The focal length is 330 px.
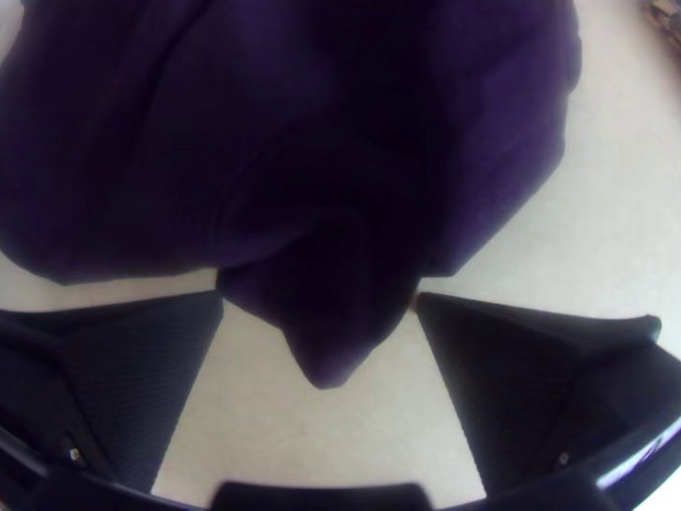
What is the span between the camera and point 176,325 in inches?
3.10

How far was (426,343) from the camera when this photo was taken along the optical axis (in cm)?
12.1

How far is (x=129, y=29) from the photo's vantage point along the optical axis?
0.373 feet

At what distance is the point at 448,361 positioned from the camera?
0.091m

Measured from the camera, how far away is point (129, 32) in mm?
114

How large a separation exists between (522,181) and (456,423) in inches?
3.89

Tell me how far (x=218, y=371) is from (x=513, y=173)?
13.7 cm

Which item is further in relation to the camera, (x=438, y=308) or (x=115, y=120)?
(x=115, y=120)

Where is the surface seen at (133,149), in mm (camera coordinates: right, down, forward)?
(-92, -45, 118)

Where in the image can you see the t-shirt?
(327,331)

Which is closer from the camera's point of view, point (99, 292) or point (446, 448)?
point (446, 448)

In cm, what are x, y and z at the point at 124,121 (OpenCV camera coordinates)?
(-10.0, -5.9, 11.6)

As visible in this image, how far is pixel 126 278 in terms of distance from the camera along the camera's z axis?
12.8 cm

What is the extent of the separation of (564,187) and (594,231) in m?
0.025

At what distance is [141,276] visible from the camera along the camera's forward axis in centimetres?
12.6

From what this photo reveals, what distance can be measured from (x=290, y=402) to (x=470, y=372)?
8.0 cm

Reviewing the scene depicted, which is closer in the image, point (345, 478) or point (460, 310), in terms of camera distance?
point (460, 310)

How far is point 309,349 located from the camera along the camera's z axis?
9.6 cm
